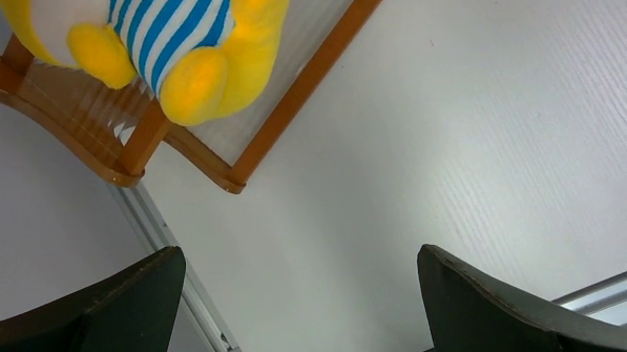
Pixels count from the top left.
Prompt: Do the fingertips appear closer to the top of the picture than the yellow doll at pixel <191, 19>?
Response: no

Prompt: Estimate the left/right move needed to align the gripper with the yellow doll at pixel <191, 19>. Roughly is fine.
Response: 0.06 m to the left

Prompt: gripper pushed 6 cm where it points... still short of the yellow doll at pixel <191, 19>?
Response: yes

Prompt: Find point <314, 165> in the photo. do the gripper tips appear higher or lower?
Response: lower

